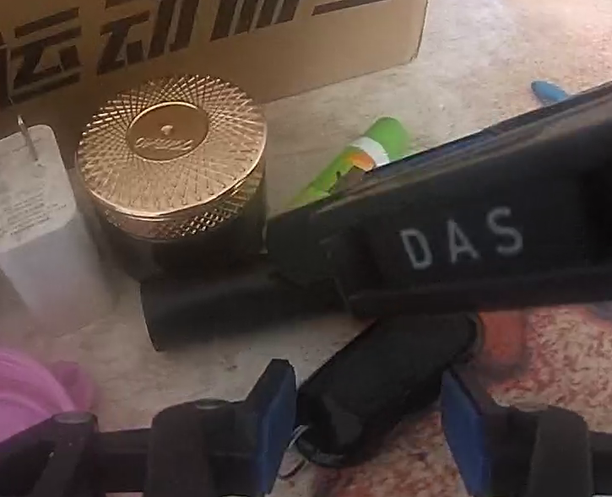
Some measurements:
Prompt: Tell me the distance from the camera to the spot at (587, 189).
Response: 5.8 cm

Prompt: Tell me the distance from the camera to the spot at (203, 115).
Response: 18.2 cm

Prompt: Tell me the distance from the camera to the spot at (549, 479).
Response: 7.7 cm

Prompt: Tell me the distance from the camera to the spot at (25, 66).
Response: 18.4 cm

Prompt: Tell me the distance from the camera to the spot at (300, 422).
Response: 16.2 cm

